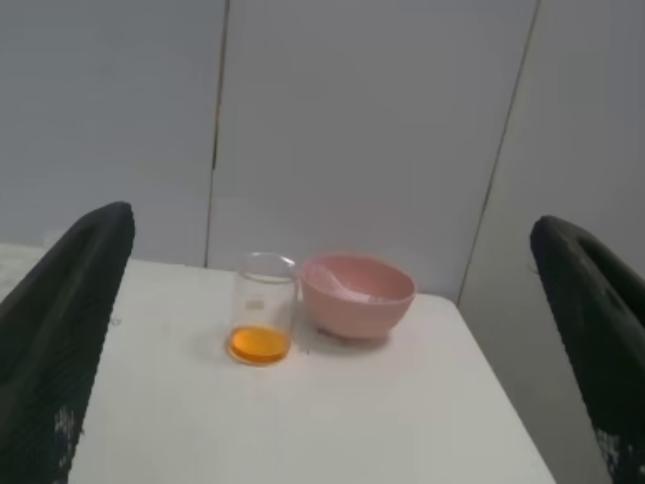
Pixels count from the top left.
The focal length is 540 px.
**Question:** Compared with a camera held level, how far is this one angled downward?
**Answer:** 20°

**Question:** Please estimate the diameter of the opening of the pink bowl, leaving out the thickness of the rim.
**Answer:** 6 in

